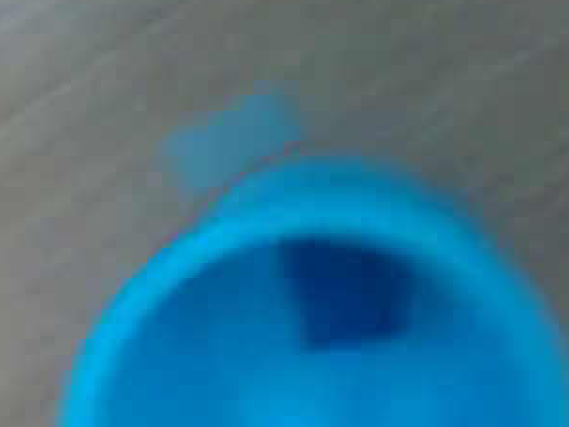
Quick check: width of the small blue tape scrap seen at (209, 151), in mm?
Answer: 17 millimetres
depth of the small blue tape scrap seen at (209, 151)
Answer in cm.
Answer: 29.5 centimetres
